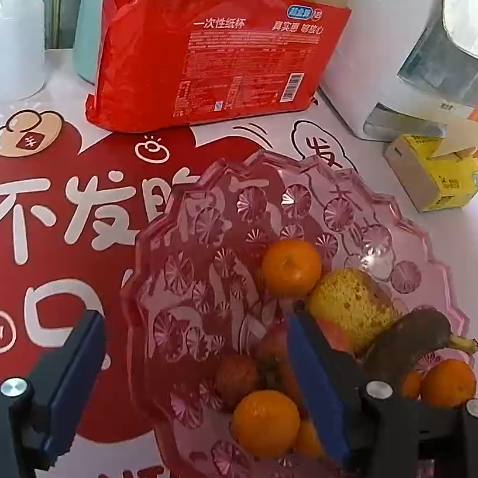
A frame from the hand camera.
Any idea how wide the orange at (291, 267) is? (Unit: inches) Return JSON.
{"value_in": 1.8}
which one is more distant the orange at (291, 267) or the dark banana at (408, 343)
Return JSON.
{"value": "orange"}
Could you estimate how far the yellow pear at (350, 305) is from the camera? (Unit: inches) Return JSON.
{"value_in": 9.0}
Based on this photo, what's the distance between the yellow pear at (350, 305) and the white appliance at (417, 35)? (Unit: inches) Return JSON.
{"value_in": 11.9}
